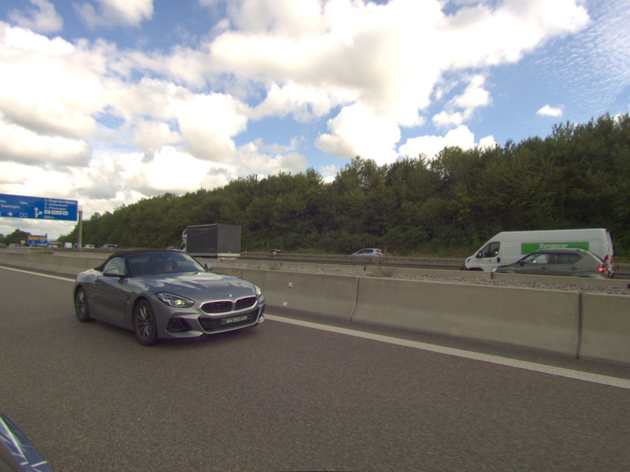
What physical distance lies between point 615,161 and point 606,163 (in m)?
0.77

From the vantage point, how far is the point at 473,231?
50.1m

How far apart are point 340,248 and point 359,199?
44.6 ft

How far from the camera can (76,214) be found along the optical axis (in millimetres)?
77282

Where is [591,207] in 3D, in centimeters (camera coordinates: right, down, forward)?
(2969, -303, 4184)

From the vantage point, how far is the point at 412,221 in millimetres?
57522

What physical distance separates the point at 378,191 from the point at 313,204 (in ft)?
58.0

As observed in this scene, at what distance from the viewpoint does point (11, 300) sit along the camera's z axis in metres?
11.0

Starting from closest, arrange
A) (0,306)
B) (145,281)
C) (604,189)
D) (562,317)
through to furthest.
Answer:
(562,317), (145,281), (0,306), (604,189)

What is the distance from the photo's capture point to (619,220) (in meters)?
42.4

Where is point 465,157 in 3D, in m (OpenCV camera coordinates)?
(24.14, -12.15, 62.68)

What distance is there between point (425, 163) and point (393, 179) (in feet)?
24.8

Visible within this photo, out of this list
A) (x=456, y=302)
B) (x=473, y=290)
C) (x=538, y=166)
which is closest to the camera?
(x=456, y=302)

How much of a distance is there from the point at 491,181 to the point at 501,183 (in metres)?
2.28

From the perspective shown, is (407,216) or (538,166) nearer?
(538,166)

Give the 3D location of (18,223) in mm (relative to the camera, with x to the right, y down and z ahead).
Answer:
(-52755, -2188, 70428)

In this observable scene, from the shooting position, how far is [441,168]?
64.5 metres

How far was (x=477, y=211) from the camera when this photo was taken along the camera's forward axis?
170 feet

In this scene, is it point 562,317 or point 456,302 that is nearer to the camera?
point 562,317

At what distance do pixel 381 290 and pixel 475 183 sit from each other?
1957 inches

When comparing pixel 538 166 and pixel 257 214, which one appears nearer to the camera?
pixel 538 166

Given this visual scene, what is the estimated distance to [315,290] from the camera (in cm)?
794

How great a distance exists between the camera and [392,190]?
214 ft
